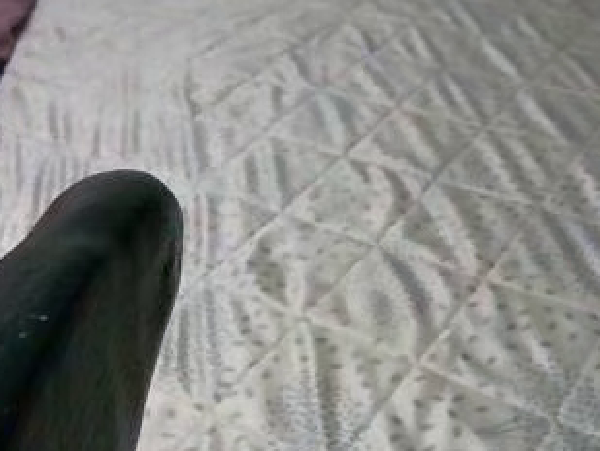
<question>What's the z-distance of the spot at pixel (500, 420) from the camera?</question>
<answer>Roughly 48.0 cm from the viewpoint.</answer>
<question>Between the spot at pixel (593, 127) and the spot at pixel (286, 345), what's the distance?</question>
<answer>Best guess: 36.1 cm.</answer>
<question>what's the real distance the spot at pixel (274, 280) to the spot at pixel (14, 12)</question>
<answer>Just about 65.4 cm.</answer>
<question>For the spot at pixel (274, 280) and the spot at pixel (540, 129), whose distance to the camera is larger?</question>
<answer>The spot at pixel (540, 129) is farther.</answer>
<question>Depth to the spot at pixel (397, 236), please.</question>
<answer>Roughly 63.0 cm from the viewpoint.</answer>
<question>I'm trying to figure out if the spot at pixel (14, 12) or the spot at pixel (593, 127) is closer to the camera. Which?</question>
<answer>The spot at pixel (593, 127), it seems.</answer>
